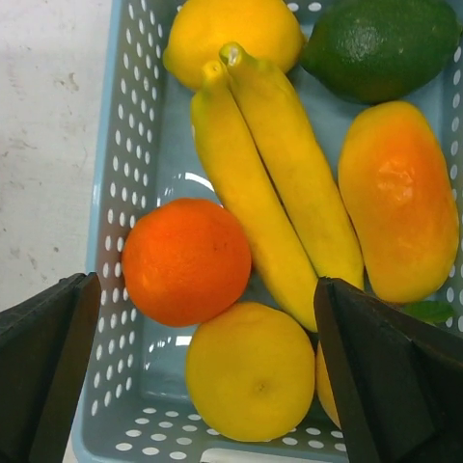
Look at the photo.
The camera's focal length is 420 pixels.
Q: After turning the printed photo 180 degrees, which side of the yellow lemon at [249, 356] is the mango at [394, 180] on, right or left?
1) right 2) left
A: 2) left
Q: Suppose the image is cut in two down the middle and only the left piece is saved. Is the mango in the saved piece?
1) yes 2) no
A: 2) no
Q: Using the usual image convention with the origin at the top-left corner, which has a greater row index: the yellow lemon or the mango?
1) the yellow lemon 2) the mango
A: 1) the yellow lemon
